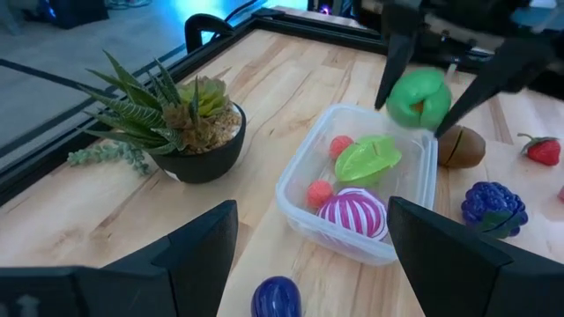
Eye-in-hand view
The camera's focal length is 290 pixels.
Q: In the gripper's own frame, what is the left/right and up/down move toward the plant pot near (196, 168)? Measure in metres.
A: 0.092 m to the left; 0.041 m down
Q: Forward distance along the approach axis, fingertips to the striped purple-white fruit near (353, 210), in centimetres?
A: around 11.0 cm
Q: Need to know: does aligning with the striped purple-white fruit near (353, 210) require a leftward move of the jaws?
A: nope
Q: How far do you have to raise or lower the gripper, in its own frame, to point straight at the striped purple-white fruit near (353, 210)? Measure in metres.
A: 0.062 m down
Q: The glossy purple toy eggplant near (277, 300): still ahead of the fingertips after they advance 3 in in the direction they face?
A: nope
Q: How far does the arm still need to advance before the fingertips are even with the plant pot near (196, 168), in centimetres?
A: around 15.0 cm
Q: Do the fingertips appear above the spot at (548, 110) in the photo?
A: nope
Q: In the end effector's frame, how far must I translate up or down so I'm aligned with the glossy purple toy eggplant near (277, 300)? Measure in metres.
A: 0.098 m down
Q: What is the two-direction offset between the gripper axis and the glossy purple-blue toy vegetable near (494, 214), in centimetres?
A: 17.4 cm to the right; 7.3 cm down
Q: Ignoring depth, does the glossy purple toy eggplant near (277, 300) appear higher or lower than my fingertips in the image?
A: lower
